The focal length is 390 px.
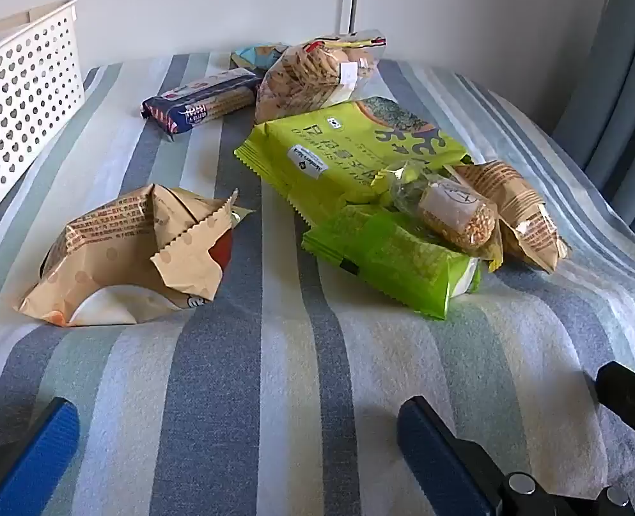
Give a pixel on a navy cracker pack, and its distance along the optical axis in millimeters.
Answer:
(202,101), 277 millimeters

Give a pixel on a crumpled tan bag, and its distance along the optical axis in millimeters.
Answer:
(138,258), 132 millimeters

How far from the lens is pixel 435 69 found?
0.461 m

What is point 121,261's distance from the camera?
0.131 metres

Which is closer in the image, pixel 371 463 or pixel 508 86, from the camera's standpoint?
pixel 371 463

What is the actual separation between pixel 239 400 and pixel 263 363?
0.015m

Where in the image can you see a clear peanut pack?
[451, 213]

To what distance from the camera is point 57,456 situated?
0.076 meters

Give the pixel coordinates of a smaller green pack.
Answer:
[394, 264]

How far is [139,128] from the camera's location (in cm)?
27.7

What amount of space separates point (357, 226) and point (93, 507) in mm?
146

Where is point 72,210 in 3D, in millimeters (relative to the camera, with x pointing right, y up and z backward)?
(-149, 33, -208)

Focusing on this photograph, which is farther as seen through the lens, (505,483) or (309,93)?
(309,93)

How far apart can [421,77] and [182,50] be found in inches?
10.90

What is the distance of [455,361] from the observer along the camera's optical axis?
13.0 centimetres

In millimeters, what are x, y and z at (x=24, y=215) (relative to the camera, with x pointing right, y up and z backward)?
(-184, 32, -201)

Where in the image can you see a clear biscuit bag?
(317,72)

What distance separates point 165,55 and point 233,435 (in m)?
0.420

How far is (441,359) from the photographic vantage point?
0.130m

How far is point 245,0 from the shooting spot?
35.8cm

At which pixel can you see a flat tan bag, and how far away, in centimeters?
[522, 213], 18.6 centimeters

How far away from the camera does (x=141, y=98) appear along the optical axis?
1.024 ft
